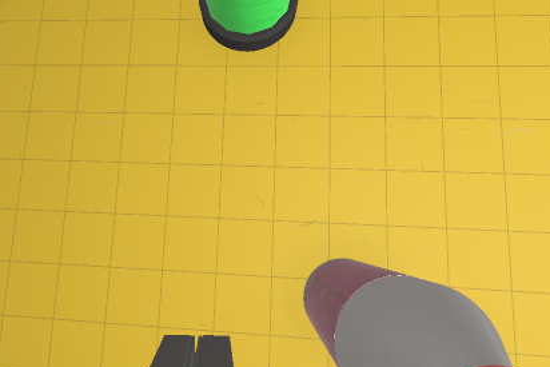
To line up with pixel (128, 235), the gripper must shift left.
Relative to where the gripper currently aims, pixel (369, 52) lies 13.4 cm to the right and 13.5 cm up.
